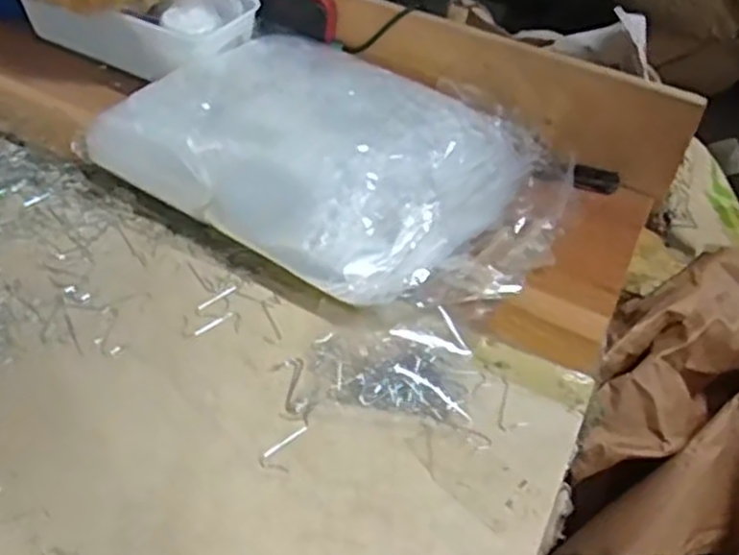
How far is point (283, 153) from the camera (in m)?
0.52
